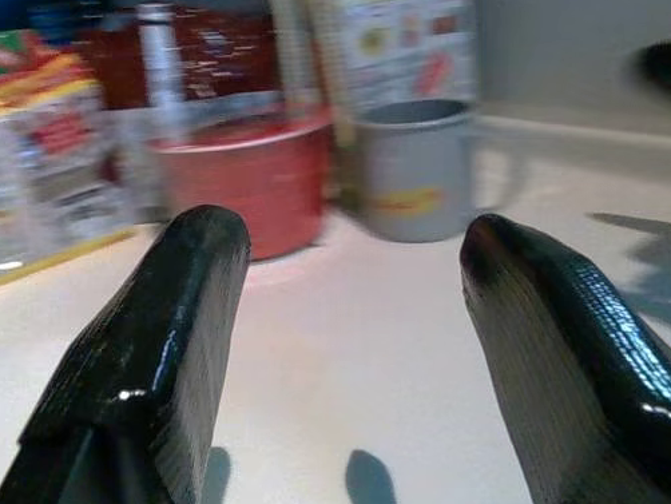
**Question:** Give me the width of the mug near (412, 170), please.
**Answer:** 3.0 in

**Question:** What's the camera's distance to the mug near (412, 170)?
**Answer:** 13.3 in

